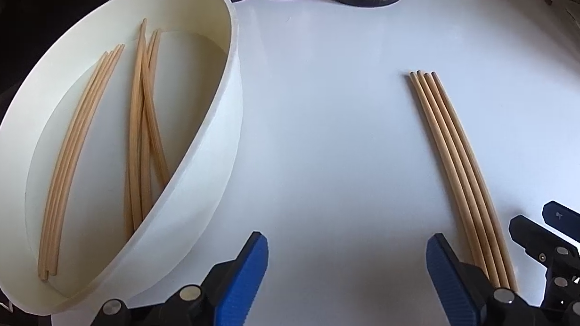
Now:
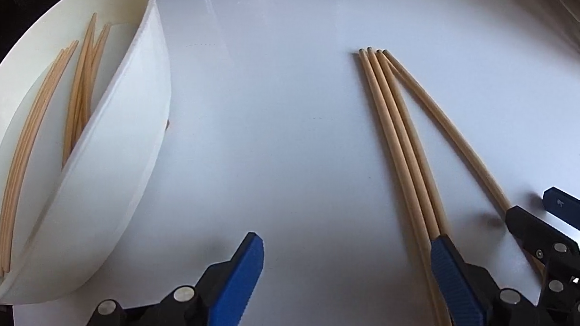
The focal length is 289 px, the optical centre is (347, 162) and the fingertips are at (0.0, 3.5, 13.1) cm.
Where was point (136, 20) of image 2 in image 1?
[197, 30]
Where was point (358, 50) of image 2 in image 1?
[409, 73]
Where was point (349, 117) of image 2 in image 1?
[401, 133]
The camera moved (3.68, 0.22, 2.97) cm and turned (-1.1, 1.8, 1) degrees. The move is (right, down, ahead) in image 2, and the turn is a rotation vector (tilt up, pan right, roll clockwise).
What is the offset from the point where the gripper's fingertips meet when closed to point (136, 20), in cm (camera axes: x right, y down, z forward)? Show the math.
Match in image 1: (197, 30)
Lens distortion: too large to triangulate
Depth by eye ≈ 18.9 cm
Right of the camera ≈ -19.4 cm
Down from the camera ≈ -13.1 cm
Offset = (right, down, depth) - fingertips = (-19.4, -13.1, 18.9) - (0.0, 3.5, 13.1) = (-19.4, -16.6, 5.8) cm
Between the fingers? no
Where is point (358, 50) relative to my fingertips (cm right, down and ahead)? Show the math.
Match in image 1: (409, 73)
Lens distortion: too large to triangulate
Depth by eye ≈ 21.6 cm
Right of the camera ≈ 0.8 cm
Down from the camera ≈ -8.8 cm
Offset = (right, down, depth) - fingertips = (0.8, -8.8, 21.6) - (0.0, 3.5, 13.1) = (0.8, -12.3, 8.5) cm
Between the fingers? no
